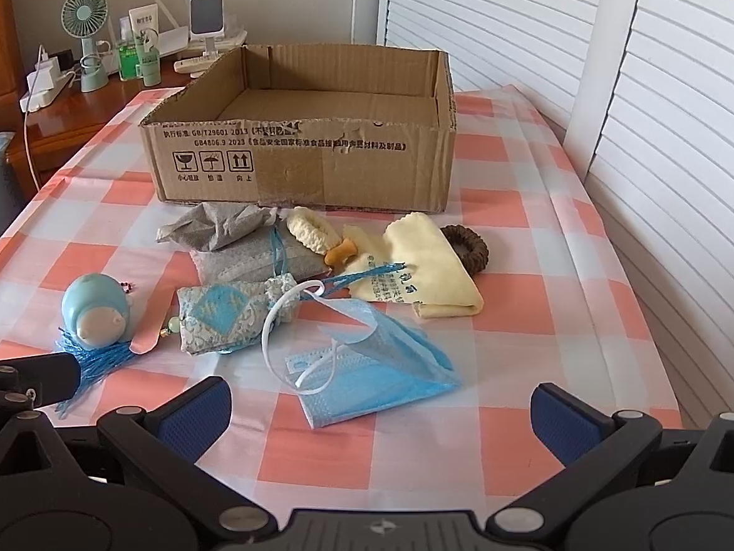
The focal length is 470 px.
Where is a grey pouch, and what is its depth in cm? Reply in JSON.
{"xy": [230, 235], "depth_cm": 31.2}
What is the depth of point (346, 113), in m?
0.499
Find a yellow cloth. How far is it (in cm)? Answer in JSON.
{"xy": [424, 272], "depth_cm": 31.1}
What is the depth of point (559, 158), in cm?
47.5
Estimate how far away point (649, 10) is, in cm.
34.4
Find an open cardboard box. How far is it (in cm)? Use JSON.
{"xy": [305, 160], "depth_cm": 34.7}
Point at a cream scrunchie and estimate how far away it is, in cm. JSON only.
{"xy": [308, 229], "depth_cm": 32.0}
